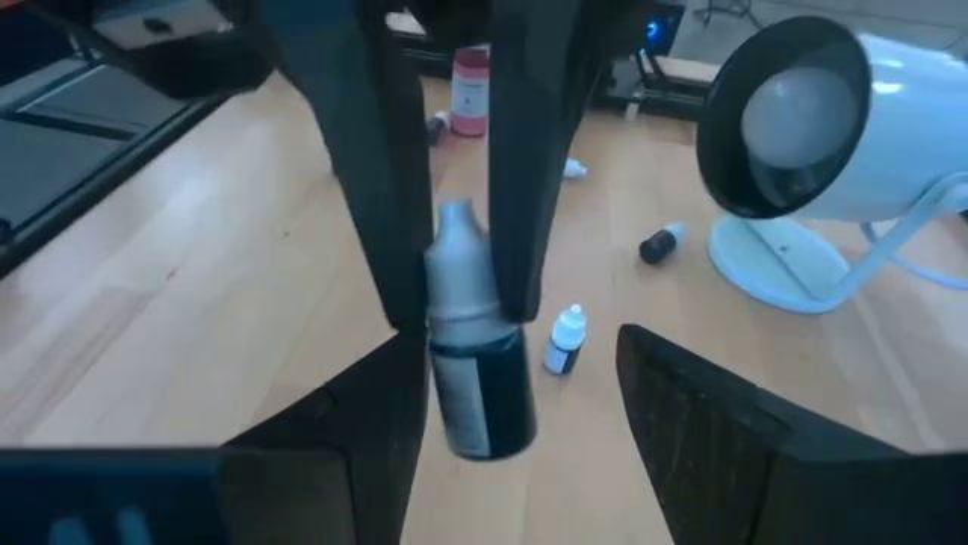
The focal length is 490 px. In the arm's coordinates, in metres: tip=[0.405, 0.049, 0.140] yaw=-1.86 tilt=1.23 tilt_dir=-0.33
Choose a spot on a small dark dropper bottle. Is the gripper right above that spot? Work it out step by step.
Small dark dropper bottle: at (477, 351)
Going straight down, the gripper lands at: (529, 354)
Gap right in the picture: about -0.012 m
Gap up in the picture: about -0.011 m
Picture right, in the arm's axes = (cos(yaw), sin(yaw)) = (cos(-1.86), sin(-1.86)) = (-0.285, -0.958)
Picture up, in the arm's axes = (-sin(yaw), cos(yaw)) = (0.958, -0.285)
Move = gap right * picture right + gap up * picture up = -0.012 * (-0.285, -0.958) + (-0.011) * (0.958, -0.285) = (-0.007, 0.015) m
Target = tip + move = (0.405, 0.049) + (-0.007, 0.015) = (0.398, 0.064) m
Distance to move = sqrt((-0.007)^2 + 0.015^2) = 0.017 m
Lined up (within 0.02 m)? 0.017 < 0.02, so yes
